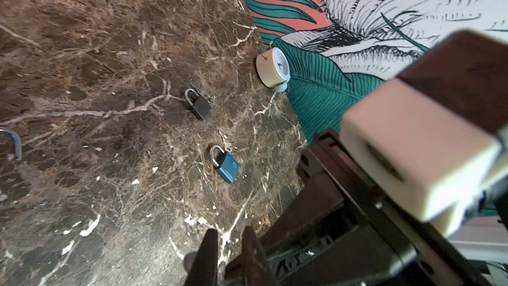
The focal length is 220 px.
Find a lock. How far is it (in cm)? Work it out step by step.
Location: (200, 107)
Endpoints: (186, 90), (207, 115)
Size in the image = √((207 - 186)² + (115 - 90)²) = 33 px
Actual size ≈ 5.1 cm
Depth = focal length × actual size / size in the image = 220 × 5.1 / 33 = 34.0 cm
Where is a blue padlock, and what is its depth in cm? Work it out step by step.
Location: (226, 165)
Endpoints: (212, 147), (235, 178)
Size in the image = √((235 - 212)² + (178 - 147)²) = 39 px
Actual size ≈ 6.2 cm
Depth = focal length × actual size / size in the image = 220 × 6.2 / 39 = 35.0 cm
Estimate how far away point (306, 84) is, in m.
0.68
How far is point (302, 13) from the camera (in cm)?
61.6
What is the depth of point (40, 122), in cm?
20.9
